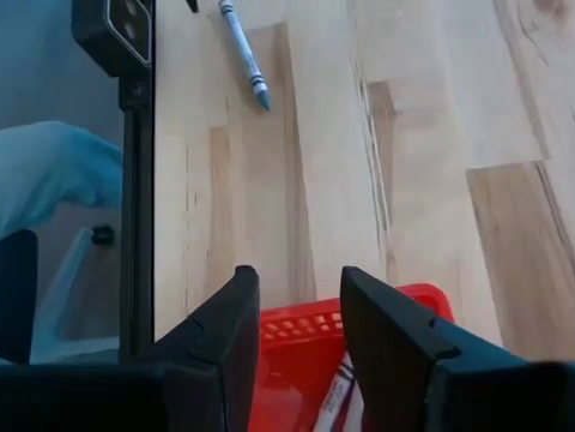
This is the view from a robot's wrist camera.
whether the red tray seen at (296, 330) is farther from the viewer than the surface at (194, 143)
nope

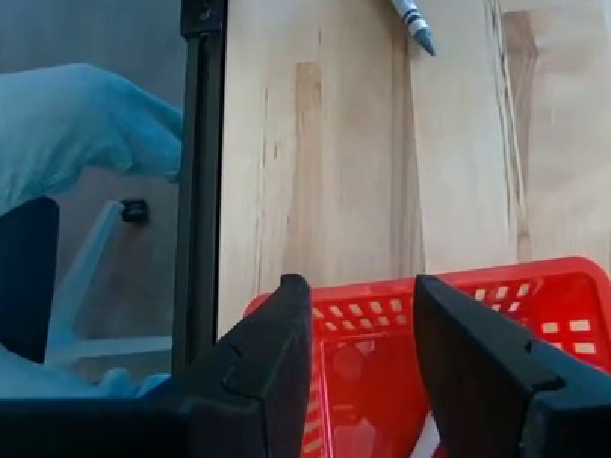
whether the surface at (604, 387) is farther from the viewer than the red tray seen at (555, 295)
nope

